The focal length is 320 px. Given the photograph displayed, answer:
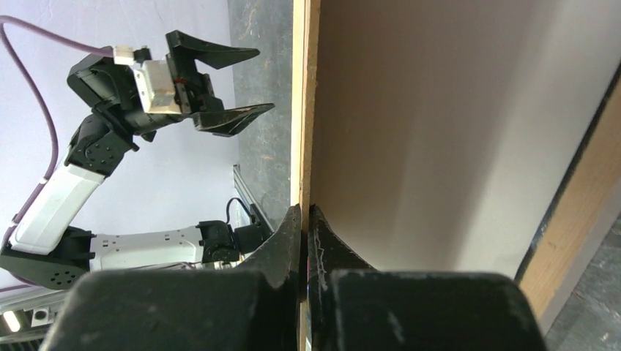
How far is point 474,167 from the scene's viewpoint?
19.3 centimetres

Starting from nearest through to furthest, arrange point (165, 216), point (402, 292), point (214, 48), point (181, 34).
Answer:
point (402, 292) → point (181, 34) → point (214, 48) → point (165, 216)

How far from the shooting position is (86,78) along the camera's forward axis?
39.6cm

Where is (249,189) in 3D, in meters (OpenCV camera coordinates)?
(-0.157, 0.035, 0.833)

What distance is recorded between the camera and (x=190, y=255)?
0.639 meters

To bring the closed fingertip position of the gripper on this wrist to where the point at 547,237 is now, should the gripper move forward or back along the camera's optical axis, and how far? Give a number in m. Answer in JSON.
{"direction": "forward", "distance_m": 0.021}

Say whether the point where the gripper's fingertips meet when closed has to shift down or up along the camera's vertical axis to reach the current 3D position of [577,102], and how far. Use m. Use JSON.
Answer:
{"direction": "up", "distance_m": 0.052}

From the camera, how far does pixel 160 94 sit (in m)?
0.353

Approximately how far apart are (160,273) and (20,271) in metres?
0.647

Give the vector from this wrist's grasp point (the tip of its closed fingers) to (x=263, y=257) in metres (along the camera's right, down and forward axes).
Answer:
(-0.011, 0.005, -0.064)

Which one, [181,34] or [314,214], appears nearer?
[314,214]

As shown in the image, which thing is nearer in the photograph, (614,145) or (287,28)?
(614,145)

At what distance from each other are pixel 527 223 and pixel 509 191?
2.0cm

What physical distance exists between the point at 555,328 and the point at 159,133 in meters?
0.882

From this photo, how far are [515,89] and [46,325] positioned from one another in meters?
1.136

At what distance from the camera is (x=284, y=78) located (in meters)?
0.476

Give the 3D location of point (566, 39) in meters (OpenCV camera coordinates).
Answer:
(0.124, -0.066, 0.151)

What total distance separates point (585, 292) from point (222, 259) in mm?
614

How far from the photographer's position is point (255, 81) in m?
0.617

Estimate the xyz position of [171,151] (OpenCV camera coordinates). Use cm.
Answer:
(-38.2, -6.9, 87.9)

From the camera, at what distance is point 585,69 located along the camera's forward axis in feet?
0.480

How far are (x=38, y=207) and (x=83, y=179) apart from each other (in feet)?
0.281

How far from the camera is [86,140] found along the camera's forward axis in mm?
429

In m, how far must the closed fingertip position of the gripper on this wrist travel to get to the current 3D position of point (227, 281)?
0.117

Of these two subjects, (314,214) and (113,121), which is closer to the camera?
(314,214)

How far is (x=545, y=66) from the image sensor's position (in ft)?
0.526

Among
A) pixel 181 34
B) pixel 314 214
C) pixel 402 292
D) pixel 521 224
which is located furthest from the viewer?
pixel 181 34
